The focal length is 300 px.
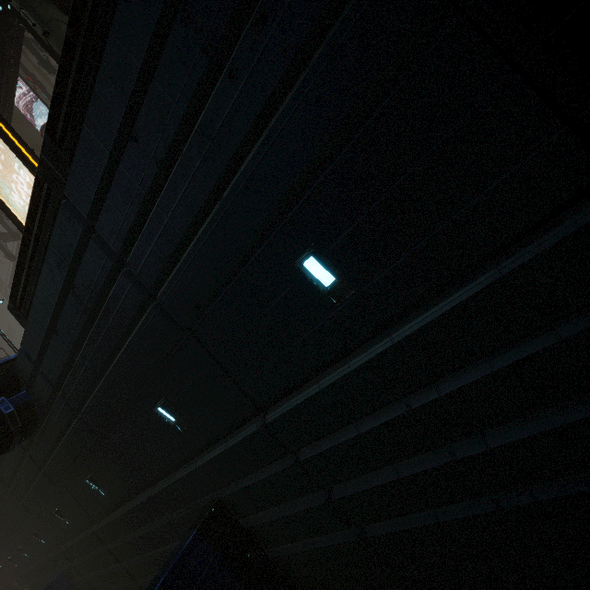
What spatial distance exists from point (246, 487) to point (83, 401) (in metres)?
5.60

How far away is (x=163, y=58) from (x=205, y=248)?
8.62ft

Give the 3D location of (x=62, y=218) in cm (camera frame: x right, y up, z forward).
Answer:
(-482, 158, 611)

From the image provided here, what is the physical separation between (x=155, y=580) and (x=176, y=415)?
3038mm

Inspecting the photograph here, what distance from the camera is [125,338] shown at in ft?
22.2

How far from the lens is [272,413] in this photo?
219 inches

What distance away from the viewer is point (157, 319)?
593 centimetres

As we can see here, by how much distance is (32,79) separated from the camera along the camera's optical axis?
20516 mm

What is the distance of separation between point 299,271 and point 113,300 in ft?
14.3

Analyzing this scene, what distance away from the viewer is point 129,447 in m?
8.70

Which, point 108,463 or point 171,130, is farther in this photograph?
point 108,463

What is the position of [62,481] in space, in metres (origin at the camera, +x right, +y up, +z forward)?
(-9.56, -7.66, 12.11)

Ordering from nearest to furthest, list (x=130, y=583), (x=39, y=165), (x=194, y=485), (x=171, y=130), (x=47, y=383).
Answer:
(x=171, y=130)
(x=39, y=165)
(x=194, y=485)
(x=47, y=383)
(x=130, y=583)

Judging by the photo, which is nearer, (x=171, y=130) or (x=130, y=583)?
(x=171, y=130)

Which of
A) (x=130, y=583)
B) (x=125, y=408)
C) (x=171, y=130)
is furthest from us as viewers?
(x=130, y=583)

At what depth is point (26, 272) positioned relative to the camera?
27.2ft

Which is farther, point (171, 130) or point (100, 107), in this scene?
point (100, 107)

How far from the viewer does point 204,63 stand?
3844 millimetres

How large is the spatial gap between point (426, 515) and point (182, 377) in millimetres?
5279

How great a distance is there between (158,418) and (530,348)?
7.89 meters

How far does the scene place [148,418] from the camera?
7711mm

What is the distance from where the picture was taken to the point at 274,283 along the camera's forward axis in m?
4.77

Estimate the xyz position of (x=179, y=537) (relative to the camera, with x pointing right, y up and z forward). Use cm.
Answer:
(-347, -728, 884)
